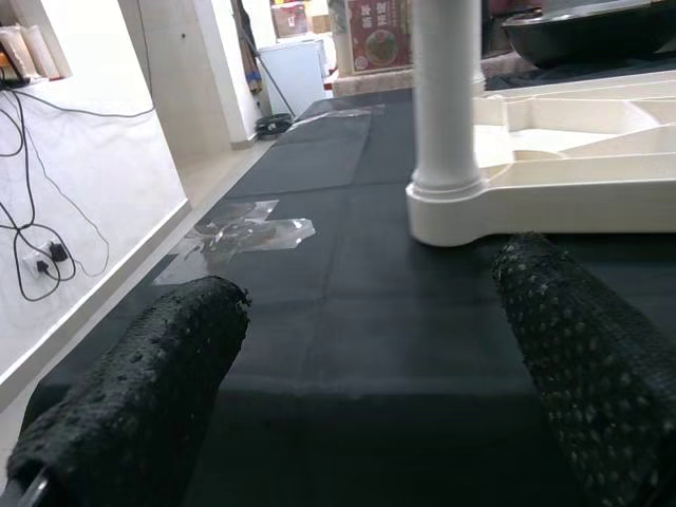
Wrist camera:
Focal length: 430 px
How far away from the viewer does point x=207, y=382 sit? Reply in plain English.
=> It's roughly 7.9 cm from the lens.
Checking: how far is point x=364, y=189 from my camera right now? Reply in plain English.
=> Looks like 41.6 cm.
quick q: point x=399, y=435 under 37 cm from the cam? Yes or no?
=> yes
depth from camera for point x=463, y=196
Reply in plain English.
=> The depth is 27.5 cm.
How far is point x=25, y=346 away from point x=463, y=196? Reply in plain English.
=> Roughly 160.1 cm in a straight line.
what depth is point x=25, y=346 at
Reply in plain English.
=> Estimated at 137.3 cm.
How big is the depth gap between point x=279, y=361 and point x=447, y=408? Reply in plain English.
=> Roughly 3.2 cm farther from the camera.
